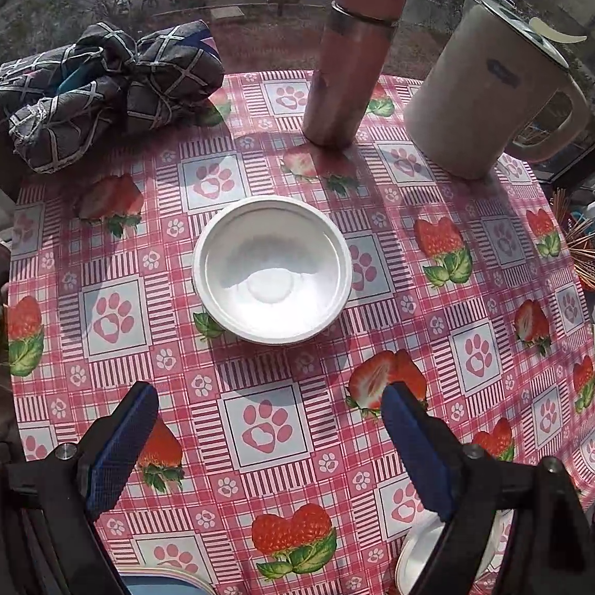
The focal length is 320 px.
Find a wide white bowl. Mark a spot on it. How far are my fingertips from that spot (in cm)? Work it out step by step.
Where the fingertips would meet: pixel (268, 381), depth ~ 13.1 cm
Wide white bowl: pixel (272, 261), depth ~ 31.1 cm
Forward = object depth - fingertip depth = 31.1 - 13.1 = 18.0 cm
Right of the fingertips ~ 0.3 cm
Down from the fingertips ~ -7.1 cm
Total distance = sqrt(forward**2 + right**2 + down**2) = sqrt(18.0**2 + 0.3**2 + (-7.1)**2) = 19.4 cm
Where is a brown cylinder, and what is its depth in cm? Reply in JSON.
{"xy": [343, 94], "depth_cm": 27.7}
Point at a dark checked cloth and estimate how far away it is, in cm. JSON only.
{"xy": [54, 100], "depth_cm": 21.2}
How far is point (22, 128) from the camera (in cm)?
20.1
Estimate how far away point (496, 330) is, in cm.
31.6
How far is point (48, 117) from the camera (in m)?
0.22
